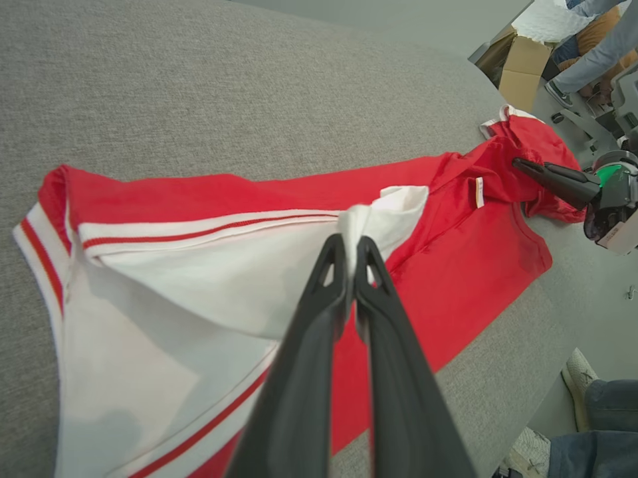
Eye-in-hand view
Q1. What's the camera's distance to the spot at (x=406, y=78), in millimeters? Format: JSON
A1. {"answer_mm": 337}

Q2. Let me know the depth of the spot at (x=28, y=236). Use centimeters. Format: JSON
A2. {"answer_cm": 13.3}

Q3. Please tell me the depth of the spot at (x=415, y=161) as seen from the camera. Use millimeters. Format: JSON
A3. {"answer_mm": 269}

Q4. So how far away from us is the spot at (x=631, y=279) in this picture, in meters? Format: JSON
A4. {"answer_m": 1.197}

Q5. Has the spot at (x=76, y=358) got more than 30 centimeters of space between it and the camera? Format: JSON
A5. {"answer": false}

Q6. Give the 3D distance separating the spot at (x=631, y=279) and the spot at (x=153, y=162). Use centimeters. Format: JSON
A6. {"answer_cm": 169.7}

